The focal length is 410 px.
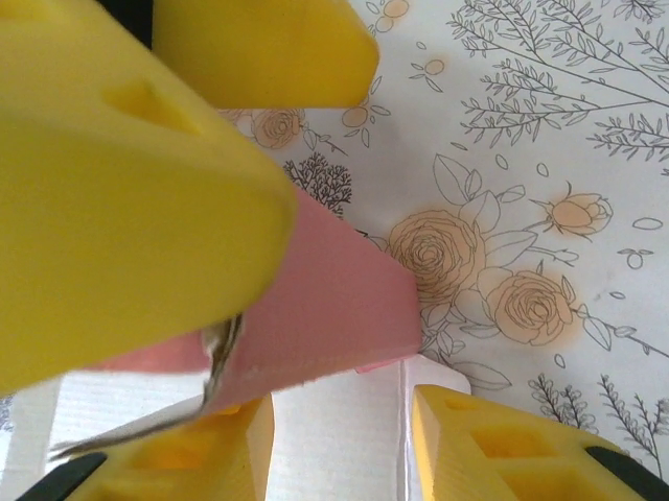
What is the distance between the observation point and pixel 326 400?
16.6 centimetres

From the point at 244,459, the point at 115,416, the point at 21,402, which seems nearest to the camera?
the point at 244,459

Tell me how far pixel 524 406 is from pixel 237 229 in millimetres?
141

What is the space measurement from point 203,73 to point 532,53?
14.1 centimetres

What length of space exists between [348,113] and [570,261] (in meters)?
0.117

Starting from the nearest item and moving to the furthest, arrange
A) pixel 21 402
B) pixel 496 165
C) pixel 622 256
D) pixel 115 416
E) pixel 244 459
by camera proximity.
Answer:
pixel 244 459, pixel 622 256, pixel 496 165, pixel 115 416, pixel 21 402

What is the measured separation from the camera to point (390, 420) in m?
0.155

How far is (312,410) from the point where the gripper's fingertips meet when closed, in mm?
81

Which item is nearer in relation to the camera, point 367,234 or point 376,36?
point 367,234

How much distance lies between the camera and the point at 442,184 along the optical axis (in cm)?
17.1

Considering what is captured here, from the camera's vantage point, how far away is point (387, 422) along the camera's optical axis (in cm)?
15.6

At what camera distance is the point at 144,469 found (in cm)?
6.1

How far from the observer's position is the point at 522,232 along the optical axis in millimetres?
155

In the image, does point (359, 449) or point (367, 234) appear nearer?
point (359, 449)

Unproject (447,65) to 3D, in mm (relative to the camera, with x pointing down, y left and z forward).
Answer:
(-84, -50, 184)

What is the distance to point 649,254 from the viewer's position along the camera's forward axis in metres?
0.139

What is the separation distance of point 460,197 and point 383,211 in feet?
0.107

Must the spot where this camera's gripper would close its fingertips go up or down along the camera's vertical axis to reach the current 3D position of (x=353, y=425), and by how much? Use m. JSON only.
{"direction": "down", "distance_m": 0.033}

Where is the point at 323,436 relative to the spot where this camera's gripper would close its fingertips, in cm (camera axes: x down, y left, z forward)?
(3.9, 0.7, 7.0)

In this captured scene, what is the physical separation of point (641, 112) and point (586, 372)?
98mm

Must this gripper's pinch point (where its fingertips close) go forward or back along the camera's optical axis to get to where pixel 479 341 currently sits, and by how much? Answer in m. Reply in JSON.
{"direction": "forward", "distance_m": 0.058}

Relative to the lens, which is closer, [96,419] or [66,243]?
[66,243]

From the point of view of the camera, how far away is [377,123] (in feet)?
0.623

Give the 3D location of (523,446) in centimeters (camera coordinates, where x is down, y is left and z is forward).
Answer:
(3.4, -3.3, 7.1)

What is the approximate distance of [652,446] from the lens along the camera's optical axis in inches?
4.96

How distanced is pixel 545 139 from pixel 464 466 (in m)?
0.141

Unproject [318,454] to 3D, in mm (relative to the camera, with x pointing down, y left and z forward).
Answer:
(82, 8, 162)
